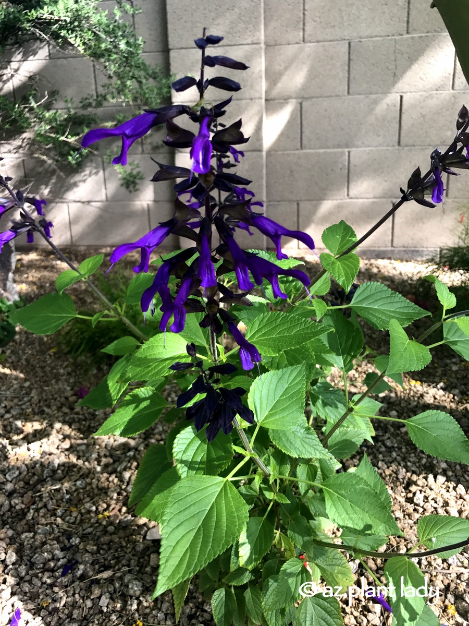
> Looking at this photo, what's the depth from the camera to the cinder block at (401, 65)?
Roughly 246.0 cm from the viewpoint.
